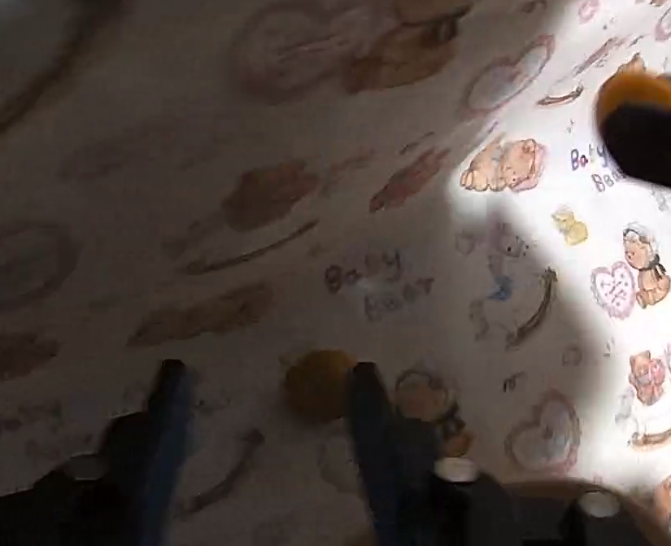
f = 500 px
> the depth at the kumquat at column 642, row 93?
9.9 cm
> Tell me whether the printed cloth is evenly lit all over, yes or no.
No, much of it is in shadow.
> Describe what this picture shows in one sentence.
Dark gripper fingers reach toward a small round yellow-orange object on a white cloth printed with teddy bears and hearts, much of it in shadow, with another orange object partly hidden behind a dark shape at the upper right.
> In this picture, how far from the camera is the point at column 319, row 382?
15.1 cm
